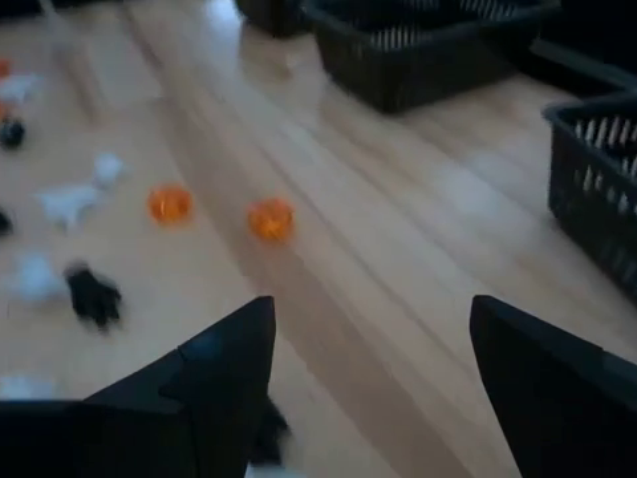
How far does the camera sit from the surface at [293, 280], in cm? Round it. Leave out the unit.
20

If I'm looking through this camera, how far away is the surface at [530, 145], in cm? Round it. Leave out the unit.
27

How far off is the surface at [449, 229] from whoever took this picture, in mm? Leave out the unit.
217

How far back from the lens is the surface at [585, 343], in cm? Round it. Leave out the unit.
8

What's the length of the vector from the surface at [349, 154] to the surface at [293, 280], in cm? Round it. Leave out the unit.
11

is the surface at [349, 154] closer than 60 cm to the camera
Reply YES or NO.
YES

